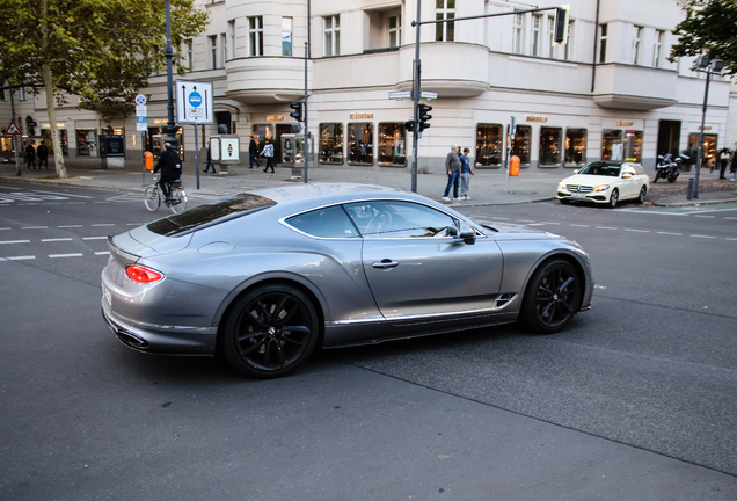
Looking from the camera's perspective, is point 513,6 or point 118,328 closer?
point 118,328

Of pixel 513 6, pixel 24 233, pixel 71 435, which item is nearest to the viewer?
pixel 71 435

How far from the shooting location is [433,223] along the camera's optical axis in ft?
17.5

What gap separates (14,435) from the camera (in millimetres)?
3650

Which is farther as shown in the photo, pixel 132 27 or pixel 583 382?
pixel 132 27

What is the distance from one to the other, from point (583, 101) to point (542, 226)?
73.6ft

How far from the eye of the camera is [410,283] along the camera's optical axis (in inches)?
197

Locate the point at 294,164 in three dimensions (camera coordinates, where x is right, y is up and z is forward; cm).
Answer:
(-322, 378, 2727)

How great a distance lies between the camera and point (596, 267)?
9.27m

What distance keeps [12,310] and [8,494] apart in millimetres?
3890

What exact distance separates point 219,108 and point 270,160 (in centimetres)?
935

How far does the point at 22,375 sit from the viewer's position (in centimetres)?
461

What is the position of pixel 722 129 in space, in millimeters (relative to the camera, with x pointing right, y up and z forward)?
(24178, 8270, 42500)

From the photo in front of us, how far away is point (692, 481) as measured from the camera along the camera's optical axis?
10.6ft

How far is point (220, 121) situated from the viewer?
38.6 m

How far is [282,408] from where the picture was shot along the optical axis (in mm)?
4074

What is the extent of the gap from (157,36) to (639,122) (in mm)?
27330

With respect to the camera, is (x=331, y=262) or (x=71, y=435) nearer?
(x=71, y=435)

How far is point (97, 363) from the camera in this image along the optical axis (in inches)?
192

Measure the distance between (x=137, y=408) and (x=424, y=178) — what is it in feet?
82.3

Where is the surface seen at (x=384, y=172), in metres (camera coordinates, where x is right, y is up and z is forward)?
(0.79, 3.94, 31.31)

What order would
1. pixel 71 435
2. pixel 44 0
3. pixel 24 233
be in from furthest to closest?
1. pixel 44 0
2. pixel 24 233
3. pixel 71 435

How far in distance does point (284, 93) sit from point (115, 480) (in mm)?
31197
